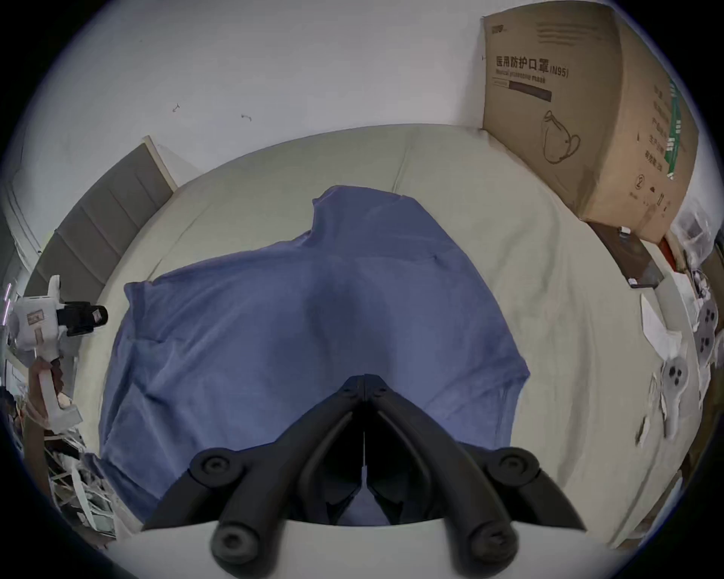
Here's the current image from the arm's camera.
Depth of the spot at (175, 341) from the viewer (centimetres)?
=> 20.8
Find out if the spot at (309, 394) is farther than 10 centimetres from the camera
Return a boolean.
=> True
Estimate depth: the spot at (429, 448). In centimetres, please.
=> 5.2
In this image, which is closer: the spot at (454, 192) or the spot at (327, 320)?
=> spot at (327, 320)
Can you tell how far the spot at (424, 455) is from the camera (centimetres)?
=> 5.0
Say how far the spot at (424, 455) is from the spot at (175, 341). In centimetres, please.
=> 30.9
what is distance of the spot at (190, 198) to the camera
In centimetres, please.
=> 56.1
